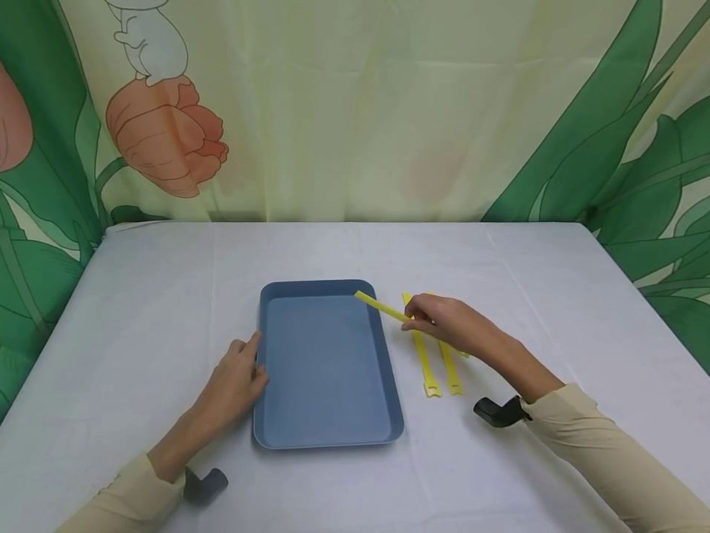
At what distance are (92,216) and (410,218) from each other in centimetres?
66.8

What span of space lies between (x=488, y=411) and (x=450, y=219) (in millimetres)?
489

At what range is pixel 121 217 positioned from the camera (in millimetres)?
702

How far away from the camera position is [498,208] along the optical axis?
803mm

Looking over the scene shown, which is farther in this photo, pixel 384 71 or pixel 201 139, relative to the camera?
pixel 201 139

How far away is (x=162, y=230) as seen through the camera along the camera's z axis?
67.5cm

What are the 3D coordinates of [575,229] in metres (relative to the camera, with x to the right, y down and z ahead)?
(0.477, -0.090, 0.824)

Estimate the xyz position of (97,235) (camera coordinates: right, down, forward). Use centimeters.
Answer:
(-52.5, -7.0, 64.5)

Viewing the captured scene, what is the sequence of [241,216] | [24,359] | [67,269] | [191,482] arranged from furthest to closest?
[241,216] → [67,269] → [24,359] → [191,482]

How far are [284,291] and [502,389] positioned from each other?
1.176ft

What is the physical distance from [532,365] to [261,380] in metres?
0.32

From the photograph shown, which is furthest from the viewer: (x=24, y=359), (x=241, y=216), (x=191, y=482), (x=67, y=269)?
(x=241, y=216)

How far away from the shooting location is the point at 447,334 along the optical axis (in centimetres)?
45.6

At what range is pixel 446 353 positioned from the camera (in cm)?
55.6

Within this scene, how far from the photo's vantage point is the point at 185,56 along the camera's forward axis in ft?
1.61

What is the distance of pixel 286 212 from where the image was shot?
2.374ft

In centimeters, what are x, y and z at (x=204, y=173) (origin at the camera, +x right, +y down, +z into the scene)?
(-30.3, -20.5, 66.0)

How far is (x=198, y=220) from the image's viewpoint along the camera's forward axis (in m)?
0.72

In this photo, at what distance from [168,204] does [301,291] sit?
0.39 m

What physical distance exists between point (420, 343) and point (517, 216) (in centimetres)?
44.6

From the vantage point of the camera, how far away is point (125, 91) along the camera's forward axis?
46.9 cm

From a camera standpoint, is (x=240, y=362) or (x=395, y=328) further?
(x=395, y=328)
